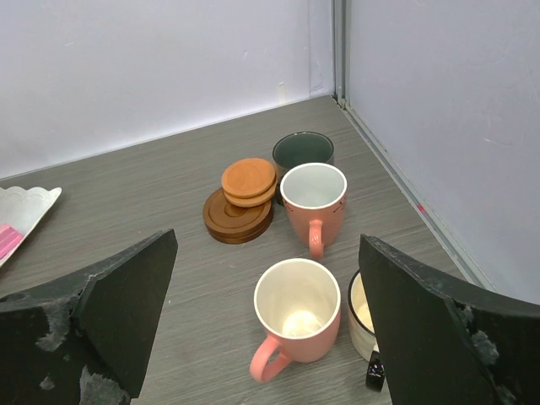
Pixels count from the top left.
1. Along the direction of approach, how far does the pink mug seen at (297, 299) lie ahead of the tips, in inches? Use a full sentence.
To be level with the pink mug seen at (297, 299), the gripper must still advance 2.8 in.
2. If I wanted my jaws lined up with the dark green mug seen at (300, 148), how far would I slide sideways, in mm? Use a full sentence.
Measured sideways from the fingers, the position of the dark green mug seen at (300, 148) is 47 mm to the right.
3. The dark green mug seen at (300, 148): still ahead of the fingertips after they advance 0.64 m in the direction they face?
No.
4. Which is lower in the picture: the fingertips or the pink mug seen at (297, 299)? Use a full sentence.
In the picture, the pink mug seen at (297, 299) appears lower than the fingertips.
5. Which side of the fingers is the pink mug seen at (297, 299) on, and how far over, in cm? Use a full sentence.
Relative to the jaws, the side-to-side position of the pink mug seen at (297, 299) is 3.2 cm to the right.
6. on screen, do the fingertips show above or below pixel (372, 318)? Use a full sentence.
The fingertips appear above pixel (372, 318) in the 2D image.
